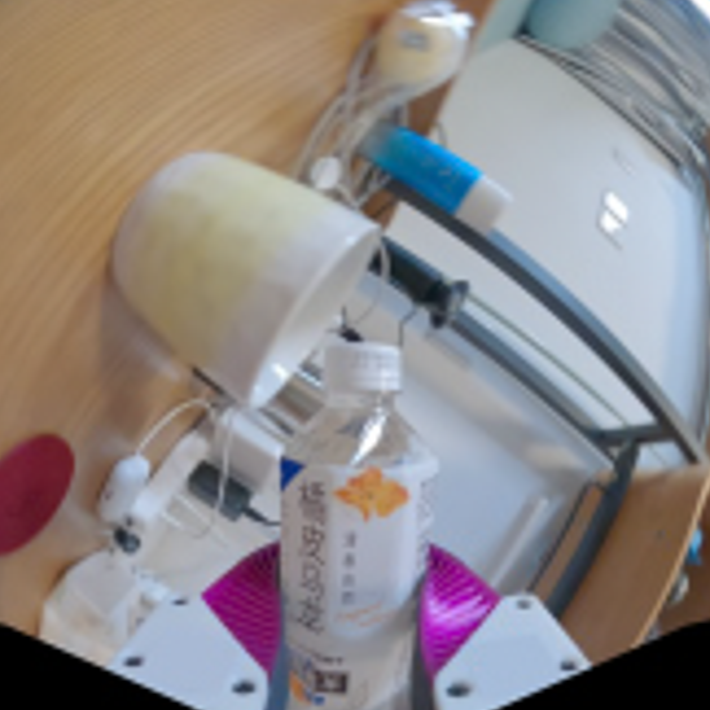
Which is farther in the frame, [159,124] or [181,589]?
[181,589]

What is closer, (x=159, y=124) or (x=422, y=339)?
(x=159, y=124)

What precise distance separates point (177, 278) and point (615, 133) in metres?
1.365

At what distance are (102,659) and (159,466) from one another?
210 millimetres

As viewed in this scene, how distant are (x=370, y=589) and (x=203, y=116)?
178mm

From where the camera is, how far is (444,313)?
341 mm

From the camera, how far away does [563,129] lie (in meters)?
0.771

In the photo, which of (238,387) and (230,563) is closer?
(238,387)

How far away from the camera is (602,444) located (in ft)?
1.638

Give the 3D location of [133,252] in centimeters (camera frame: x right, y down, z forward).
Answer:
(-8.1, -4.0, 12.1)

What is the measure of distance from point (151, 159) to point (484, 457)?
52.0cm

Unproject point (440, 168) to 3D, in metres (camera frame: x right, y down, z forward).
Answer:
(0.065, -0.144, 0.264)

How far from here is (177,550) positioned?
16.24 inches

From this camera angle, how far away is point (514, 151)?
0.699m

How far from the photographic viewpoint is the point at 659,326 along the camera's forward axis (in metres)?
0.656

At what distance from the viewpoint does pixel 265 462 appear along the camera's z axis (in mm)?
341

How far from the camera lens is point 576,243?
0.659m
